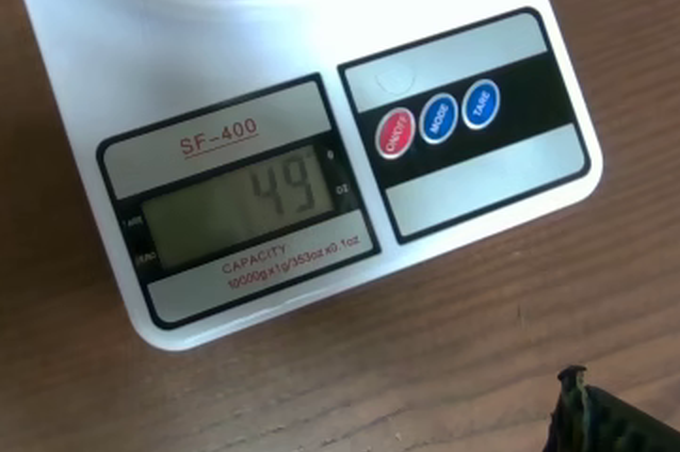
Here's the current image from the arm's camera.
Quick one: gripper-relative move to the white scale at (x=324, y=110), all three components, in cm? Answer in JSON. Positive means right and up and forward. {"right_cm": 1.8, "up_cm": 1.9, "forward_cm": 9.8}
